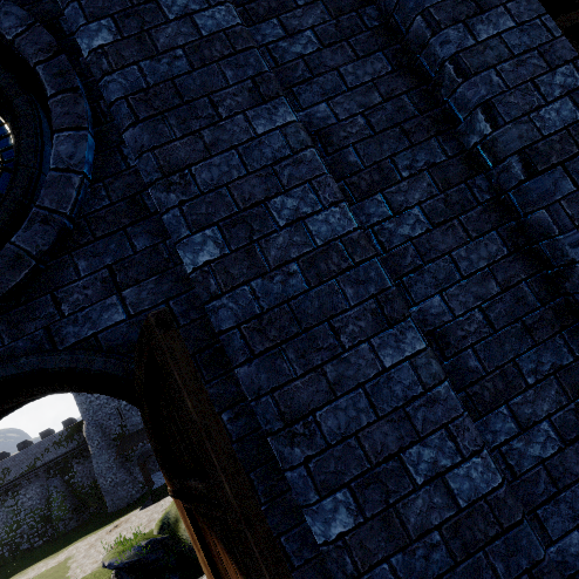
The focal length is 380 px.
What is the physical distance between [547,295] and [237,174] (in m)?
2.12

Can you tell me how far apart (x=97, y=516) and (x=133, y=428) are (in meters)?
9.74

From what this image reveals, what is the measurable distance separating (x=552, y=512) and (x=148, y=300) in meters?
2.67

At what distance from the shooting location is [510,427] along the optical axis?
2.40 m

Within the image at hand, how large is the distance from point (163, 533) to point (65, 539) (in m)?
30.8

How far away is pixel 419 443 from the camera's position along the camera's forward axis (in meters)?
2.02

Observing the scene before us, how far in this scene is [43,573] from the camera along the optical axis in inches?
1220

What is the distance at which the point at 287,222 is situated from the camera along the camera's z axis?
2.09 meters

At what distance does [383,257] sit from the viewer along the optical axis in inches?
96.5

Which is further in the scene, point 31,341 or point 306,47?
point 306,47

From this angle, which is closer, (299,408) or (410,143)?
(299,408)

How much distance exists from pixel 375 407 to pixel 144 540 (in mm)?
18954

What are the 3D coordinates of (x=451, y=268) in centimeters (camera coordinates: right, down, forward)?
(103, -14, 251)

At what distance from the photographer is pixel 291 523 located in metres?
2.24

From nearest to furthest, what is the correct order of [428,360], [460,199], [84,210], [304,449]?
[304,449]
[428,360]
[84,210]
[460,199]

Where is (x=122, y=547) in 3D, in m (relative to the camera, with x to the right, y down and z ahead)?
(-7.32, 11.19, 16.40)

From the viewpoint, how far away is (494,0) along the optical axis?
8.29ft

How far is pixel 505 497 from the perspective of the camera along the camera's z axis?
204 cm

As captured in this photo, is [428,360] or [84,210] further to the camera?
[84,210]

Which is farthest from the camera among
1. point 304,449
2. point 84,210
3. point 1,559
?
point 1,559

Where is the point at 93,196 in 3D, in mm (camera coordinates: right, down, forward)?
(-1297, -616, 2336)

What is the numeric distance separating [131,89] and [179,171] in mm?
597

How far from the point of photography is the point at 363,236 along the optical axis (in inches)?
85.3
